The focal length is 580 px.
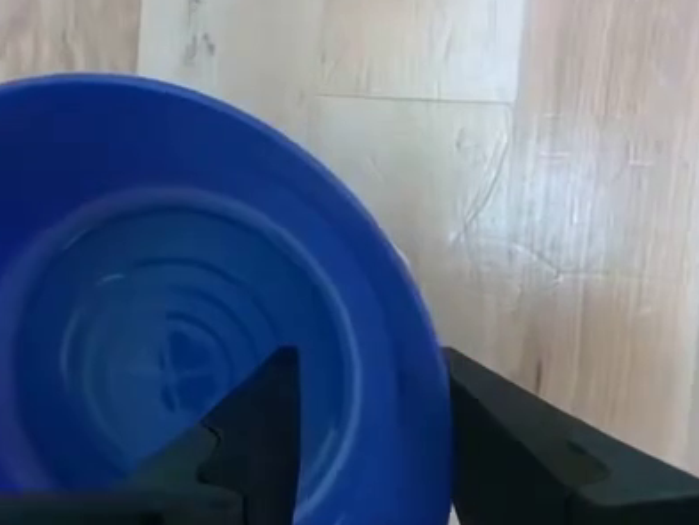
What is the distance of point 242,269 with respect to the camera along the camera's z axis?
132mm

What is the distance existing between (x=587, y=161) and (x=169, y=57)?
0.10 metres

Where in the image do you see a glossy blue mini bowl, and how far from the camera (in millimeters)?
(95,333), 136 millimeters

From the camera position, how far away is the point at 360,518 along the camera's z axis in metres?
0.12

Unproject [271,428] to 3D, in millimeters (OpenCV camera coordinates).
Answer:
(-10, 21, 73)

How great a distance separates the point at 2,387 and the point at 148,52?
87mm

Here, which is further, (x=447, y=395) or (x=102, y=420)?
(x=102, y=420)

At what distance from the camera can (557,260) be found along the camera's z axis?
0.13m

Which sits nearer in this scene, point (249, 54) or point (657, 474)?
point (657, 474)

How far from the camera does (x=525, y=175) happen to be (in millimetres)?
130

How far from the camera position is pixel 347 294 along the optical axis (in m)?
0.13

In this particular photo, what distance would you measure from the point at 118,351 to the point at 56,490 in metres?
0.04

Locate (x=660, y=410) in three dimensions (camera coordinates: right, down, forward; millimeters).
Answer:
(69, 33, 132)

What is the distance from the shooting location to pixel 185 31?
0.13 metres

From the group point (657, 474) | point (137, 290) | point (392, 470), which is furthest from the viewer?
point (137, 290)

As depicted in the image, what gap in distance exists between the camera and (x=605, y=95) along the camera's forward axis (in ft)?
0.42

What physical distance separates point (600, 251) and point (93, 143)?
4.36 inches

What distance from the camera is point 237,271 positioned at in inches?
5.20
